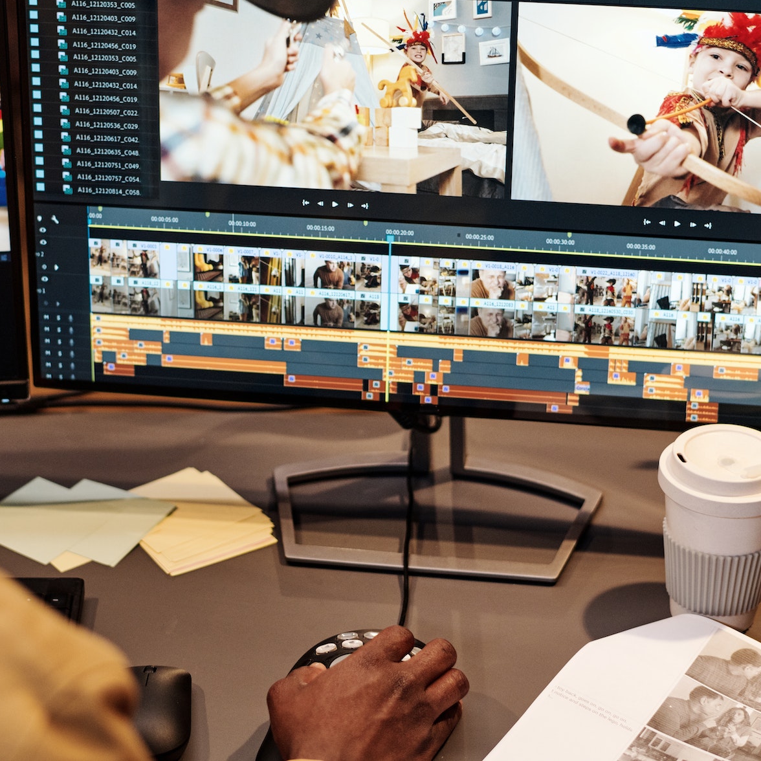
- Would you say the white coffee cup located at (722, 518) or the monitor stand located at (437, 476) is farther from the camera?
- The farther one is the monitor stand.
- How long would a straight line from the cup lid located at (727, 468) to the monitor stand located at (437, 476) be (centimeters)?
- Close to 33.0 centimeters.
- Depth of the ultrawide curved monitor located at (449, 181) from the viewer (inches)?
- Close to 56.9 inches.
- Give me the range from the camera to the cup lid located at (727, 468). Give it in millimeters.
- Roughly 1362 millimeters from the viewpoint.
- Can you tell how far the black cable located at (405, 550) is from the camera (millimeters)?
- I'd estimate 1507 millimeters.
